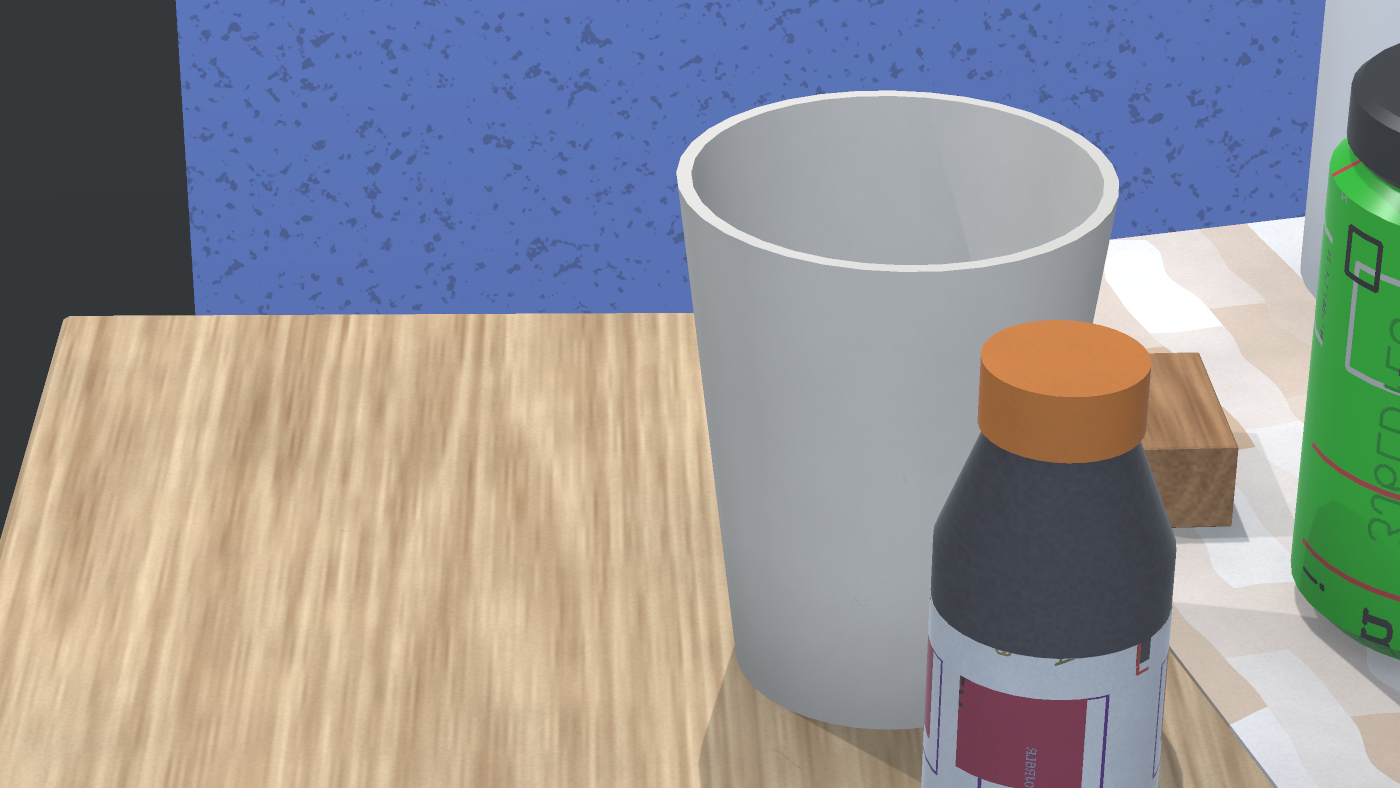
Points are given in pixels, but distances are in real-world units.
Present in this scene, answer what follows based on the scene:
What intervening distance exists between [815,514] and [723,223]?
0.063m

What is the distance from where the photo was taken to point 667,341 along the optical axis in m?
0.904

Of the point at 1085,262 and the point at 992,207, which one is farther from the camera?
the point at 992,207

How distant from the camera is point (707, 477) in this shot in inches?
33.14

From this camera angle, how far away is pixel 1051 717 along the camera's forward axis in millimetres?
642

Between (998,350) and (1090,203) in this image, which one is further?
(1090,203)

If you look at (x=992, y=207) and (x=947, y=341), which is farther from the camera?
(x=992, y=207)

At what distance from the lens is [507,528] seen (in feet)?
2.689

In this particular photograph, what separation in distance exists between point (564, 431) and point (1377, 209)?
0.221 metres

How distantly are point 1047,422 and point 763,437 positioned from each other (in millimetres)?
106

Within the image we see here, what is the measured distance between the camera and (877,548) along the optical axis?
2.363ft

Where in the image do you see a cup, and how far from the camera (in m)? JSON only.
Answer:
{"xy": [865, 357], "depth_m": 0.695}

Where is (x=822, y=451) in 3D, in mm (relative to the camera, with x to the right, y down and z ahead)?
(24, 11, 710)

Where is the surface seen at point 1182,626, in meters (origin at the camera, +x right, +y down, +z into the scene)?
(0.105, 0.051, 0.782)

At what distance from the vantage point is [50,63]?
118.89 inches

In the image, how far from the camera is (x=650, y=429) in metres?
0.863

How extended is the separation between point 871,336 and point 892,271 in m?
0.015

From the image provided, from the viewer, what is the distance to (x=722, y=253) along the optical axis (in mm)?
702
